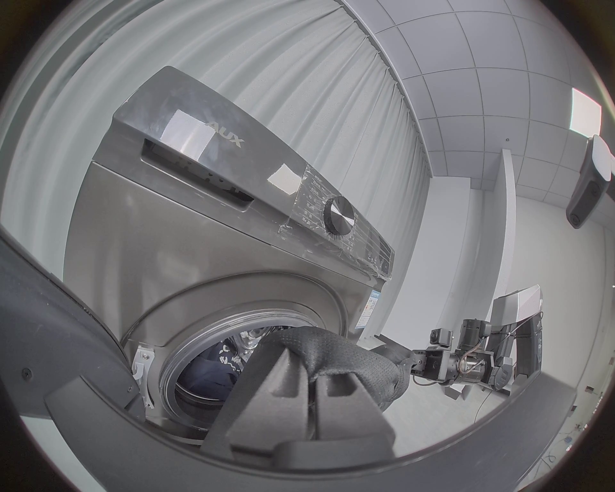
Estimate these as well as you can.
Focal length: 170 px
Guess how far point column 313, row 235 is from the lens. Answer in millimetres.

229 millimetres

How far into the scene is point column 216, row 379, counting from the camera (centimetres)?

30.0 centimetres

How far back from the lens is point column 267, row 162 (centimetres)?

17.1 centimetres

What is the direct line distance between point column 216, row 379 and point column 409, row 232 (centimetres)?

240.2 centimetres

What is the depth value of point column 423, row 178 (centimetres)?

212.4 centimetres

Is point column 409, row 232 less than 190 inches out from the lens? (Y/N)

Y

